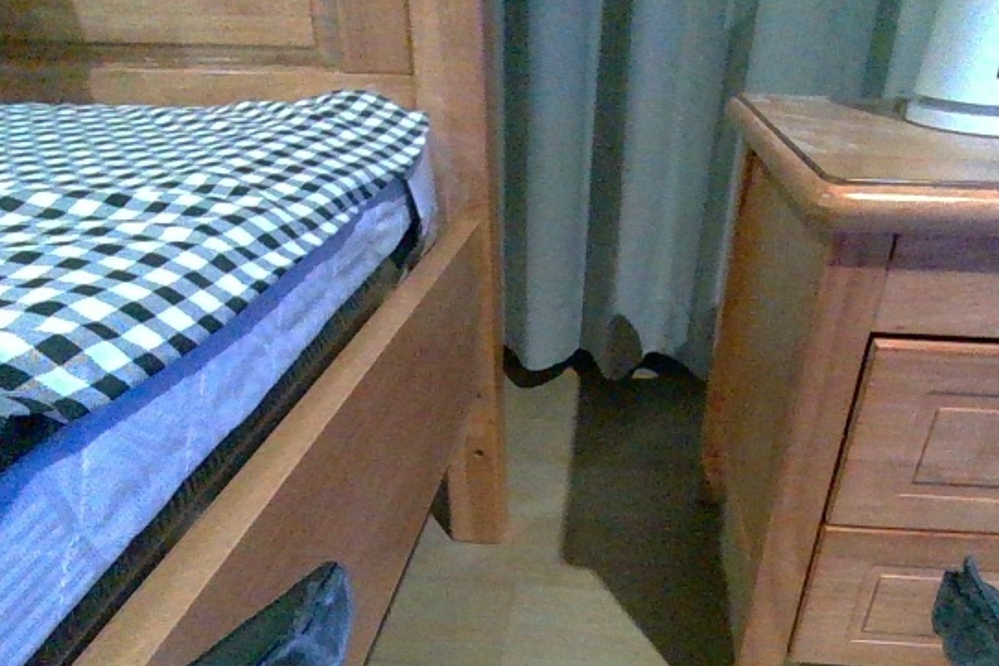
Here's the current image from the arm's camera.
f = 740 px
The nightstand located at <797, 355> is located 40.7 cm from the end effector's fingertips.
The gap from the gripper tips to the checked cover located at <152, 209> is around 34.6 cm.
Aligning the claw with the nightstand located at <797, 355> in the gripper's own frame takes 13.6 cm right and 12.1 cm down.
